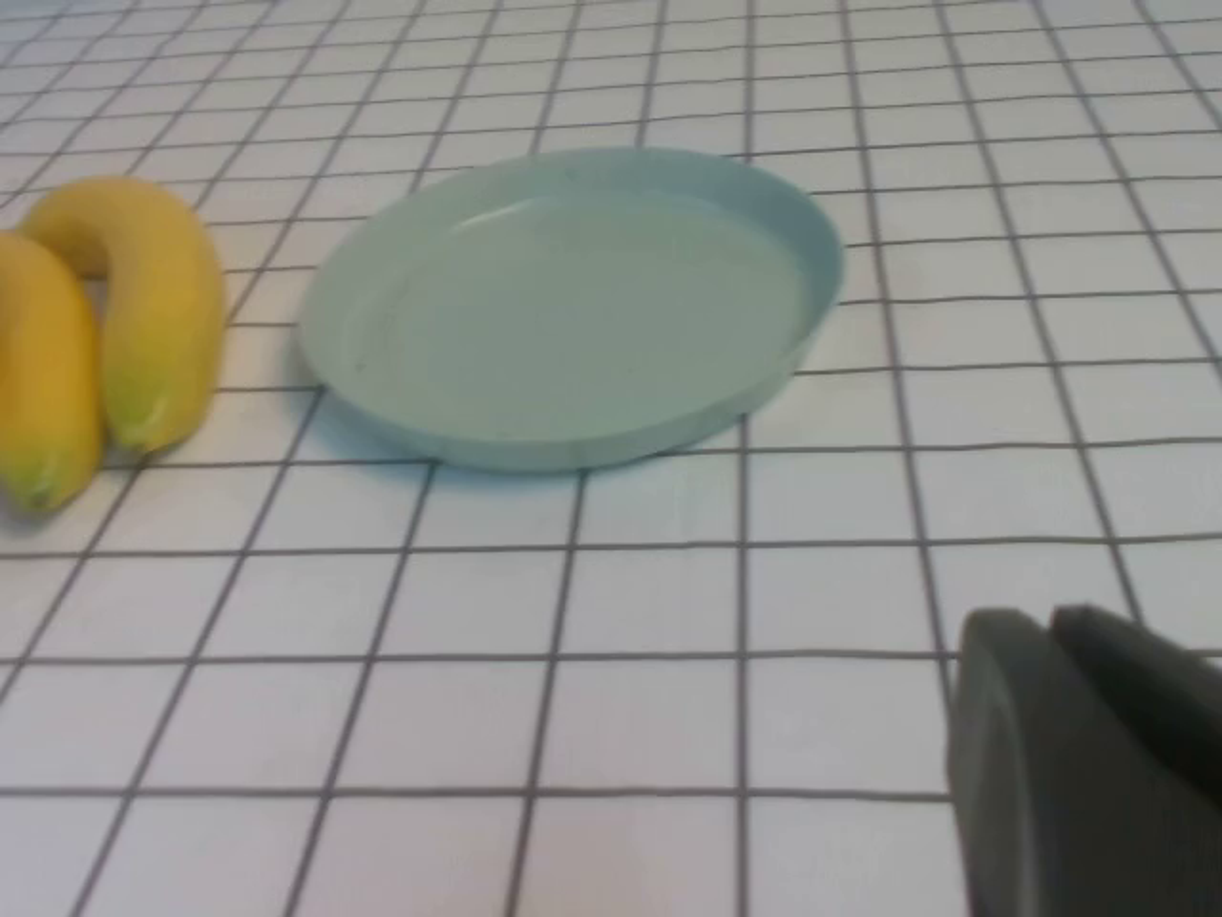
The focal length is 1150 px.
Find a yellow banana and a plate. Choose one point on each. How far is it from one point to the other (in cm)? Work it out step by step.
Yellow banana: at (125, 230), depth: about 40.3 cm
Plate: at (587, 306), depth: about 41.9 cm
Difference in the image plane: about 16.1 cm
Depth difference = 41.9 - 40.3 = 1.6 cm
Total distance = sqrt(difference in the image plane^2 + depth difference^2) = sqrt(16.1^2 + 1.6^2) = 16.2 cm
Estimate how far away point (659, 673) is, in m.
0.292
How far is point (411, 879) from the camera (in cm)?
25.4
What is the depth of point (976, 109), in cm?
52.7
